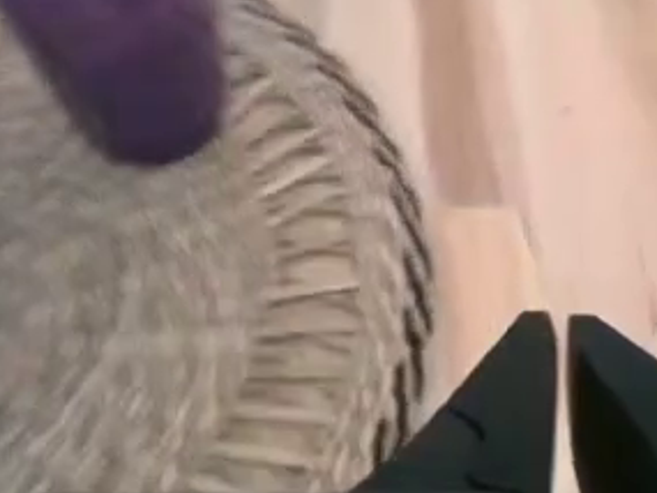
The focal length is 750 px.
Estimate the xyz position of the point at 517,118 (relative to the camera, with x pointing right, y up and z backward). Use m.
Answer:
(0.085, 0.058, -0.328)

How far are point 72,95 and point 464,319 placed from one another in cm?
16.5

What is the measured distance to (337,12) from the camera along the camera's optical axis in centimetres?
36.9

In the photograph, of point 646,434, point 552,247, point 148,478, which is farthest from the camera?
point 552,247

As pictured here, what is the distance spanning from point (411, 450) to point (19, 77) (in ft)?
1.086

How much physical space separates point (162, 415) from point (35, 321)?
0.198 feet

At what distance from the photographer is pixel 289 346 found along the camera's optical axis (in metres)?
0.280

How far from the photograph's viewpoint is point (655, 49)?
0.341 m

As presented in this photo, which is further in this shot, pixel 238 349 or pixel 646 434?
pixel 238 349

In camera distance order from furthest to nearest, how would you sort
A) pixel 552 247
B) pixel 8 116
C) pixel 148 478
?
1. pixel 8 116
2. pixel 552 247
3. pixel 148 478

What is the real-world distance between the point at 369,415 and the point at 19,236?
0.151 metres

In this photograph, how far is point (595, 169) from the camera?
1.017 feet

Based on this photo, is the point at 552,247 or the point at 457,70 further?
the point at 457,70

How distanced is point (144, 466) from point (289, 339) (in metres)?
0.061

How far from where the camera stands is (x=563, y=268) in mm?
288

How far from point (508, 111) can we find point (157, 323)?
0.171 meters

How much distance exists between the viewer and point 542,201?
0.304 metres

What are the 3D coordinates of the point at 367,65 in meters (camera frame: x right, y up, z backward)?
(0.019, 0.085, -0.352)

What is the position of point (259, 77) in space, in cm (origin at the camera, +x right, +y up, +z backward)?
(-2.9, 7.6, -34.6)

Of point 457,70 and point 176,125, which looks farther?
point 457,70

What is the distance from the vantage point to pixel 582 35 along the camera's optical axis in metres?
0.348

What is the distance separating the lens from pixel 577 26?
351 mm

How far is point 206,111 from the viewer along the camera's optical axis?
31.6cm
